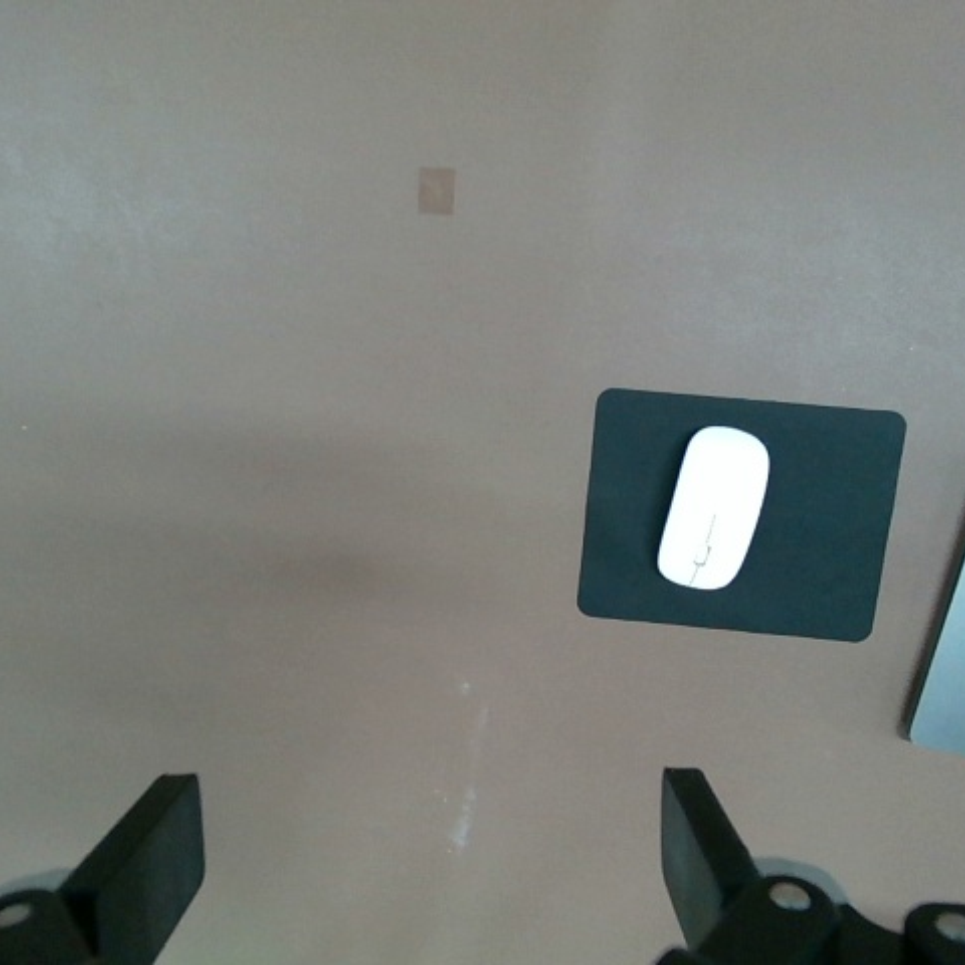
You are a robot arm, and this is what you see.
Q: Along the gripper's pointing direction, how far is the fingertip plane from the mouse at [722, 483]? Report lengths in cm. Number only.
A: 35.4
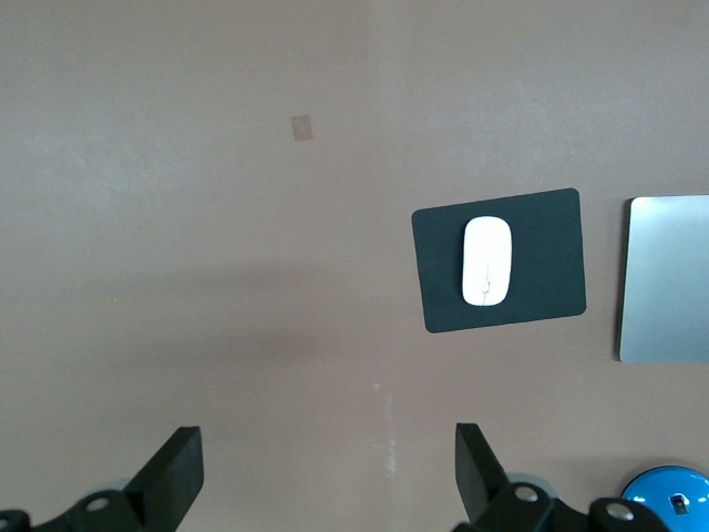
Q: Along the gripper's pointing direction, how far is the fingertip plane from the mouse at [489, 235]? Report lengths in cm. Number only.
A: 36.3
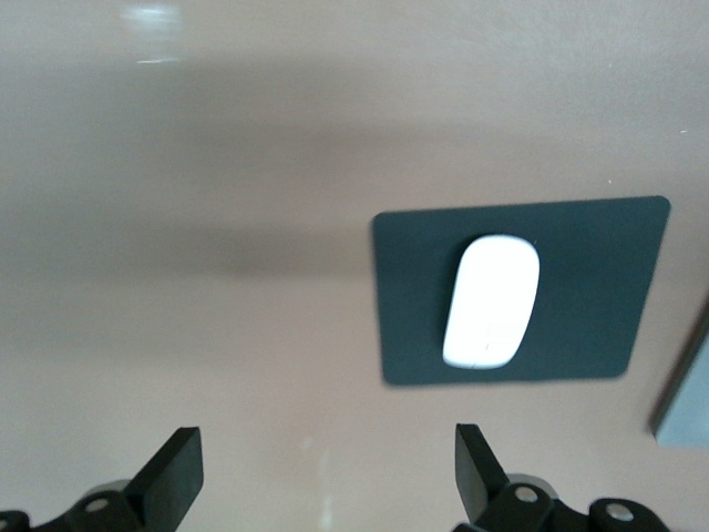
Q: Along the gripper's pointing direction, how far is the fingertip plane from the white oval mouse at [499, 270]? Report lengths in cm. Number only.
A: 13.7
